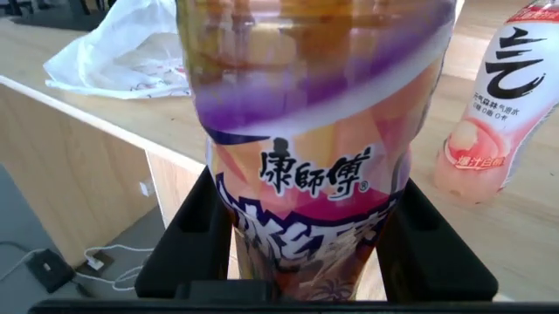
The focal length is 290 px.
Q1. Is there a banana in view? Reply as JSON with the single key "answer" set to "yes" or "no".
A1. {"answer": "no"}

Q2. How far off is the spot near [314, 174] from whoever took this picture (cm)? Return JSON.
A2. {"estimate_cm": 6.7}

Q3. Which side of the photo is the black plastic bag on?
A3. The plastic bag is white, not black, and it is at the upper left.

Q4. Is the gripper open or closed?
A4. Closed around a bottle

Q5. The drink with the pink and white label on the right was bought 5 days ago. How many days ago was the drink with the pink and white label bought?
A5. 5 days ago

Q6. distance from camera to the point at [406, 226] (cm)? Return JSON.
A6. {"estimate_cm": 8.3}

